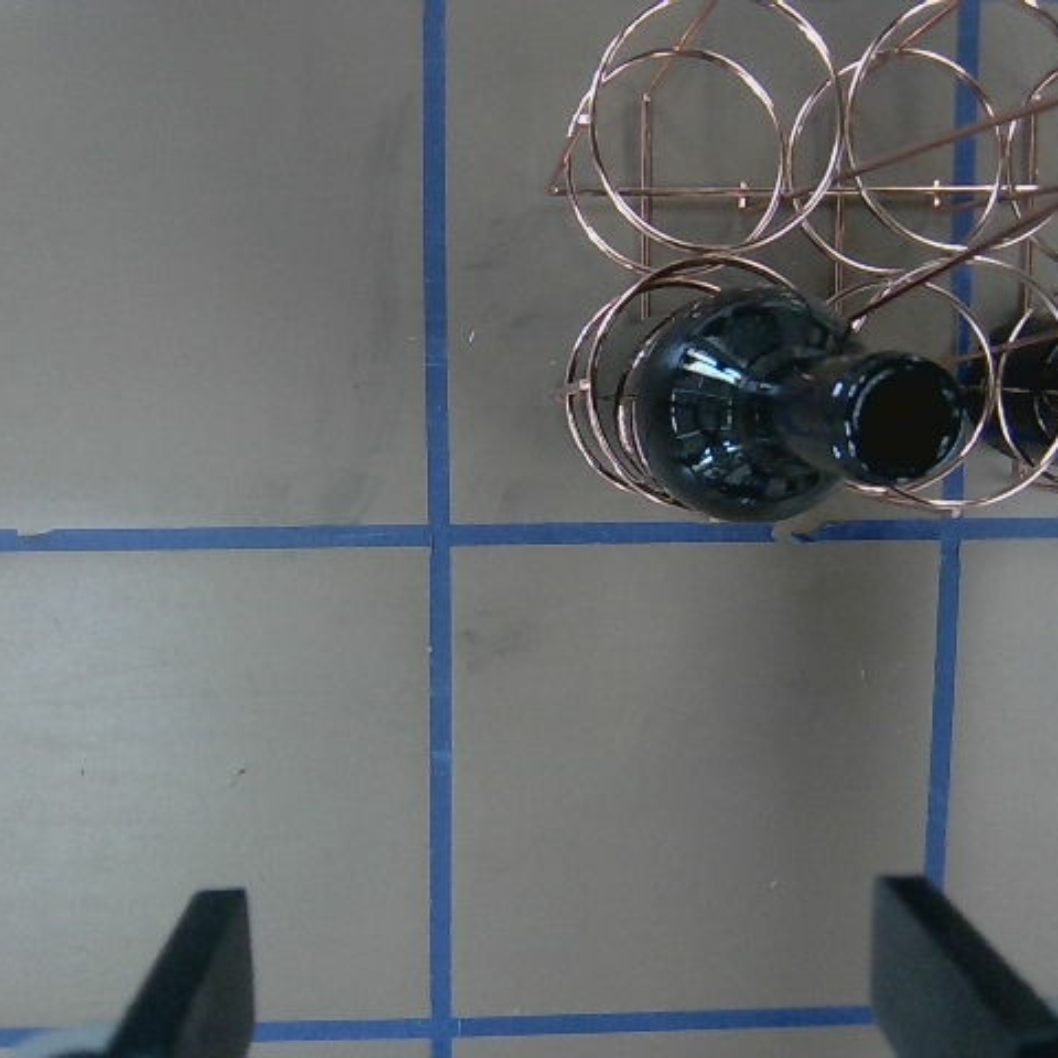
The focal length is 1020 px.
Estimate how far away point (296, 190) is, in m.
0.447
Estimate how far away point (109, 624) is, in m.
0.465
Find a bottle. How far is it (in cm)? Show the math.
Location: (754, 406)
Edge pixels: (758, 287), (817, 501)
Size in the image = sqrt((817 - 758)**2 + (501 - 287)**2) = 222 px
True size ~ 6.6 cm
Depth = focal length * true size / size in the image = 1020 * 6.6 / 222 = 30.3 cm
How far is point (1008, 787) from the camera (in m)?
0.487
